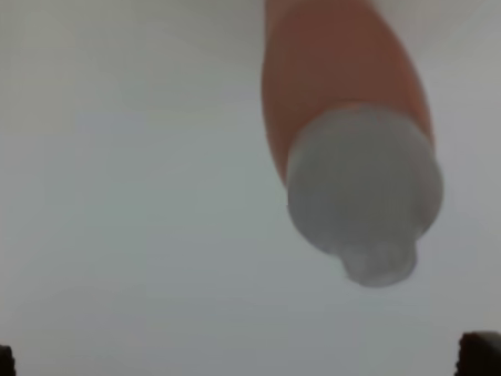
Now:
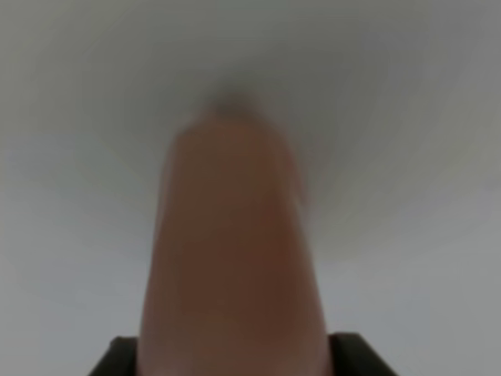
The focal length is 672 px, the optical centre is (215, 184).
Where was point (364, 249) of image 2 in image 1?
[429, 67]
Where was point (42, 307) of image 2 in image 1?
[174, 114]
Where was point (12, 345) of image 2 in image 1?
[147, 148]
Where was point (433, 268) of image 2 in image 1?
[482, 85]
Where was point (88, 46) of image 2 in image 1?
out of view
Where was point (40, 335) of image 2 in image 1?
[169, 139]
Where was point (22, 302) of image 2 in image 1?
[160, 109]
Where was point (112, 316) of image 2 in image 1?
[227, 124]
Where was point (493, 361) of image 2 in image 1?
out of view
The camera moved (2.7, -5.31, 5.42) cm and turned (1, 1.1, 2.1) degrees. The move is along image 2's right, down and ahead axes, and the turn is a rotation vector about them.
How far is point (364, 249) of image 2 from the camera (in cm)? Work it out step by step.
In image 1: (429, 67)
Lens distortion: small
With the camera's turn undone = (429, 67) rotated by (-1, -1.1, -2.1) degrees = (410, 72)
Parallax in y = 72 - 249 = -177 px
Pixels from centre = 72 - 184 = -112 px
Depth = (focal length * move down - pixels from centre * move ahead) / parallax = (672 * (-5.31) - (-112) * 5.42) / (-177) = (-3568.32 - (-607.04)) / (-177) = -2961.28 / (-177) = 16.7 cm
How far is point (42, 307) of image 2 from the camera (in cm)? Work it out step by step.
In image 1: (174, 114)
Lens distortion: small
With the camera's turn undone = (174, 114) rotated by (-1, -1.1, -2.1) degrees = (159, 128)
Parallax in y = 128 - 307 = -179 px
Pixels from centre = 128 - 184 = -56 px
Depth = (focal length * move down - pixels from centre * move ahead) / parallax = (672 * (-5.31) - (-56) * 5.42) / (-179) = (-3568.32 - (-303.52)) / (-179) = -3264.8 / (-179) = 18.2 cm
